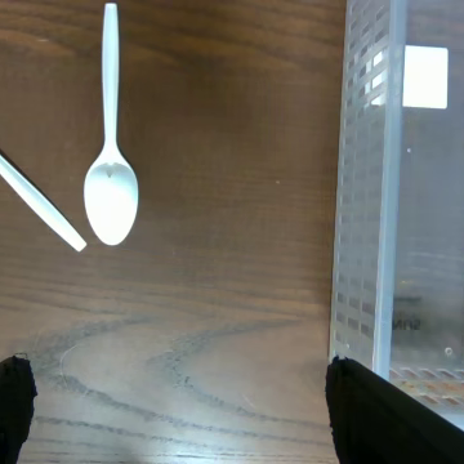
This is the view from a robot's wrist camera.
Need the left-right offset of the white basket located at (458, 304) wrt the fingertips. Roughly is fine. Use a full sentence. The left/right displacement of the white basket located at (458, 304) relative to the tool tip is 0.21 metres right.
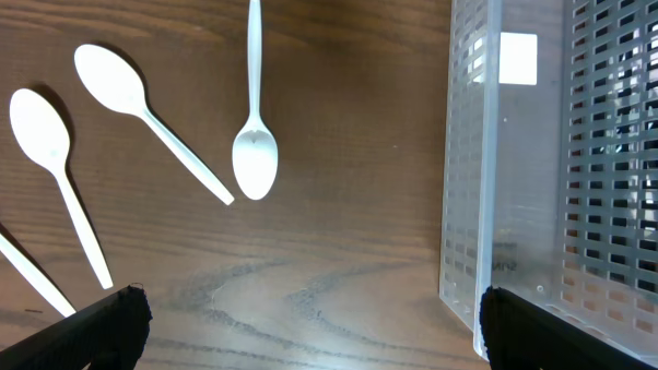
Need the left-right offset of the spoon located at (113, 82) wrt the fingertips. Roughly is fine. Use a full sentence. The left/right displacement of the spoon located at (113, 82) relative to the tool tip is 0.16 metres left.
